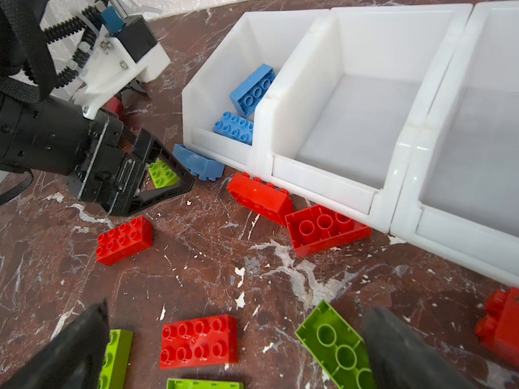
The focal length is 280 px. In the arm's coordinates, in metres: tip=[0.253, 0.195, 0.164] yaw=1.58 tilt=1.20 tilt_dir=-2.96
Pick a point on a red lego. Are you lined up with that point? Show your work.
Red lego: pixel (198, 339)
Going straight down, the gripper lands at: (315, 364)
Error right in the picture ~ -0.089 m
Error up in the picture ~ 0.018 m
Picture right, in the arm's axes = (cos(yaw), sin(yaw)) = (cos(1.58), sin(1.58)) = (-0.009, 1.000)
Picture up, in the arm's axes = (-sin(yaw), cos(yaw)) = (-1.000, -0.009)
Move = error right * picture right + error up * picture up = -0.089 * (-0.009, 1.000) + 0.018 * (-1.000, -0.009) = (-0.017, -0.089) m
Target = tip + move = (0.253, 0.195) + (-0.017, -0.089) = (0.236, 0.106) m
Distance to move = sqrt((-0.017)**2 + (-0.089)**2) = 0.091 m
Lined up (within 0.02 m)? 0.091 >= 0.02, so no
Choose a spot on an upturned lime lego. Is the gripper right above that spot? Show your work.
Upturned lime lego: pixel (339, 347)
Going straight down, the gripper lands at: (315, 364)
Error right in the picture ~ 0.021 m
Error up in the picture ~ 0.006 m
Picture right, in the arm's axes = (cos(yaw), sin(yaw)) = (cos(1.58), sin(1.58)) = (-0.009, 1.000)
Picture up, in the arm's axes = (-sin(yaw), cos(yaw)) = (-1.000, -0.009)
Move = error right * picture right + error up * picture up = 0.021 * (-0.009, 1.000) + 0.006 * (-1.000, -0.009) = (-0.006, 0.021) m
Target = tip + move = (0.253, 0.195) + (-0.006, 0.021) = (0.247, 0.216) m
Distance to move = sqrt((-0.006)**2 + 0.021**2) = 0.022 m
Lined up (within 0.02 m)? 0.022 >= 0.02, so no
